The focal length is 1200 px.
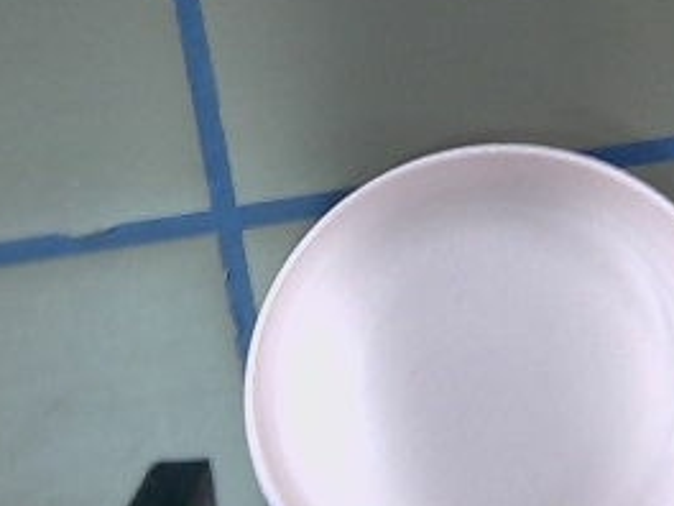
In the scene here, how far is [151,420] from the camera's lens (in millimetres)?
491

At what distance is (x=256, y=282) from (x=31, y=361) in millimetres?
93

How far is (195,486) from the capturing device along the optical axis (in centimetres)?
14.2

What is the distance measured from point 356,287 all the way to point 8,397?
143 millimetres

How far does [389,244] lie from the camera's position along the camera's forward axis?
0.47 m

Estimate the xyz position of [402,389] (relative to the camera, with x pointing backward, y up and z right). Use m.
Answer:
(-0.480, -0.054, 0.026)

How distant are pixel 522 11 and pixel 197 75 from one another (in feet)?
0.42

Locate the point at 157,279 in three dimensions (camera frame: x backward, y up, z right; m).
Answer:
(-0.482, -0.010, -0.070)

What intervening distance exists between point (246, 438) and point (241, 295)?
0.06 meters

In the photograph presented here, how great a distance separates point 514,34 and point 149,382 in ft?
0.65

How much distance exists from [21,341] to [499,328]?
18.7cm

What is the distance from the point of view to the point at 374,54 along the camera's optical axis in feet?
1.53

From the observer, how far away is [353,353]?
1.566ft

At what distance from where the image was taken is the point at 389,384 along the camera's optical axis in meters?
0.48

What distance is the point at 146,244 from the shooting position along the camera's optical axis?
481mm

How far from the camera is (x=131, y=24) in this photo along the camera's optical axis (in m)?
0.47

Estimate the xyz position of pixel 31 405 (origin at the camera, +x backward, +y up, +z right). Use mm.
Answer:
(-492, -59, -119)

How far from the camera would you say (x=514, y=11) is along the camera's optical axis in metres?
0.46
